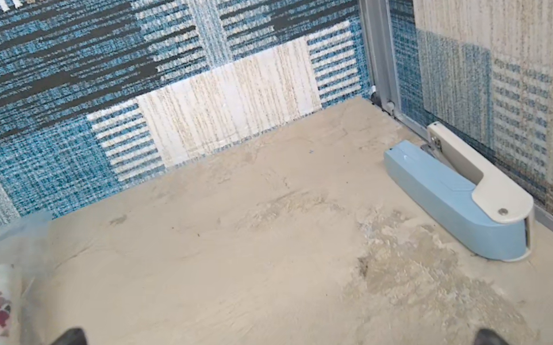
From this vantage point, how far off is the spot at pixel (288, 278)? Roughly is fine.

About 0.34 m.

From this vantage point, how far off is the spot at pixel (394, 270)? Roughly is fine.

About 0.32 m.

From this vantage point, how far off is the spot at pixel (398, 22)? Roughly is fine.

About 0.51 m.

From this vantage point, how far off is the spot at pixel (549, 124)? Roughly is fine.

About 0.33 m.

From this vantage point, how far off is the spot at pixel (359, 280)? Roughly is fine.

About 0.32 m.

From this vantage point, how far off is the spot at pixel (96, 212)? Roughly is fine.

About 0.52 m.

